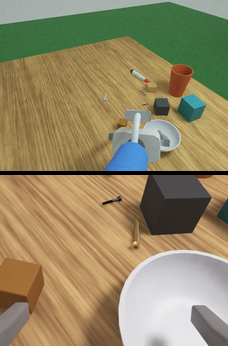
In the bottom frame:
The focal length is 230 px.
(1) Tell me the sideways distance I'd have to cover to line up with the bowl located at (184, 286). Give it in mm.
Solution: 59 millimetres right
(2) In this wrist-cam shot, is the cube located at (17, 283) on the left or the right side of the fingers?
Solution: left
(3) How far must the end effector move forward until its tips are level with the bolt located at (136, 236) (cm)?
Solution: 8.5 centimetres
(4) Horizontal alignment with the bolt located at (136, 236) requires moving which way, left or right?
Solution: right
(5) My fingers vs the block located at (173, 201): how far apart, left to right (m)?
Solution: 0.054 metres right
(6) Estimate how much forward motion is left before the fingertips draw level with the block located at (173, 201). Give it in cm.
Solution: 7.5 centimetres
